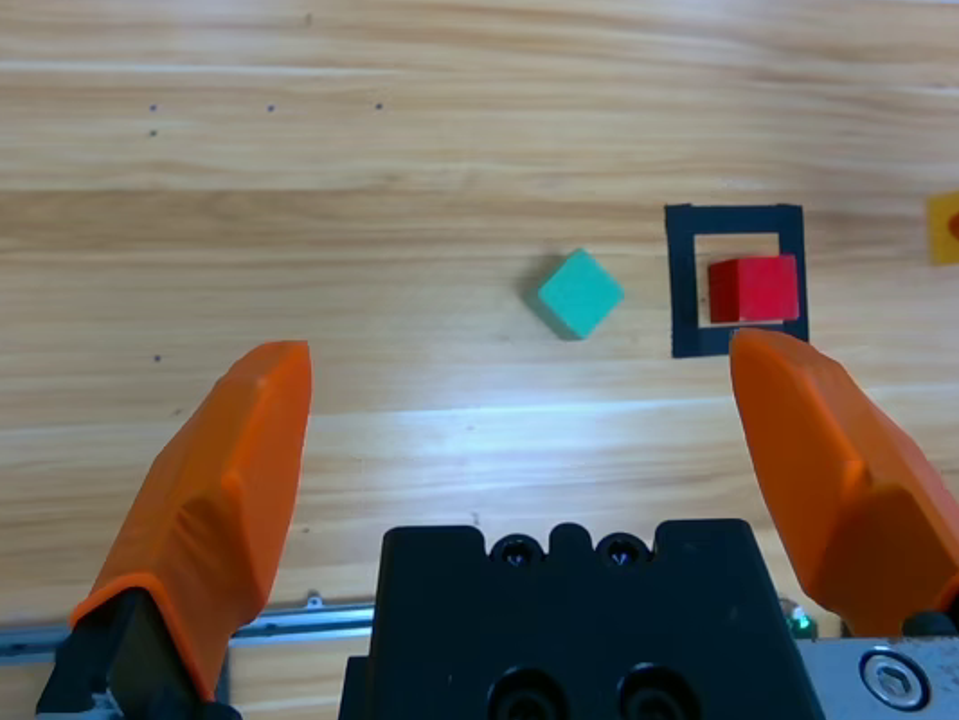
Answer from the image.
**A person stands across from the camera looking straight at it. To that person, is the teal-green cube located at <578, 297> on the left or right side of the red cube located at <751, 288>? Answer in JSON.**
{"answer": "right"}

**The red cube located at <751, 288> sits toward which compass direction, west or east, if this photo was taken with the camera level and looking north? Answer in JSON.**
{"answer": "east"}

